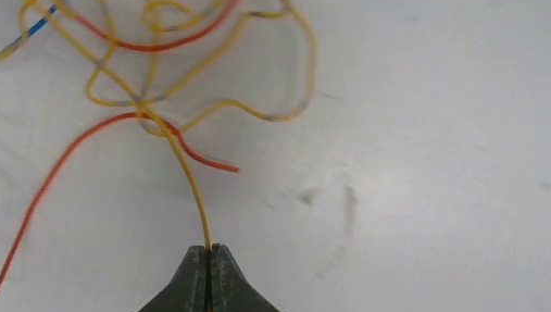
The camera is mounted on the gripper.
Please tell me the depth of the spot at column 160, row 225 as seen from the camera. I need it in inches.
That's 6 inches.

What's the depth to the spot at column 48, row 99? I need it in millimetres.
The spot at column 48, row 99 sits about 155 millimetres away.

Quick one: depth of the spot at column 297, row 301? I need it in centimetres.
It's 17 centimetres away.

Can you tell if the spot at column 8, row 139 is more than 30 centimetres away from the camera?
no

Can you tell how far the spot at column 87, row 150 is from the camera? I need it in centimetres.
Approximately 16 centimetres.

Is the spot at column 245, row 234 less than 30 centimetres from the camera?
yes

